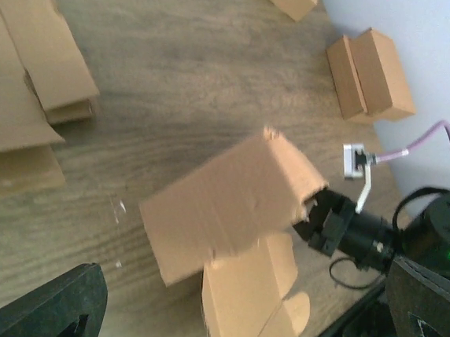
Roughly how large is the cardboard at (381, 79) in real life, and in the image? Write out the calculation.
Real size ≈ 19.7 cm
Edge pixels: (367, 30), (394, 120)
Size in pixels = √((394 − 367)² + (120 − 30)²) = 94 px
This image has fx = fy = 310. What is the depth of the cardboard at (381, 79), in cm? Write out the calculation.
Depth = focal length × real size / size in pixels = 310 × 19.7 / 94 = 65.0 cm
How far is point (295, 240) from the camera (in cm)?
48.9
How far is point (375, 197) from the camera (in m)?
0.654
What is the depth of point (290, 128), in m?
0.561
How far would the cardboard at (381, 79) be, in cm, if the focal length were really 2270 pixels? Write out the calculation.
Depth = focal length × real size / size in pixels = 2270 × 19.7 / 94 = 475.7 cm
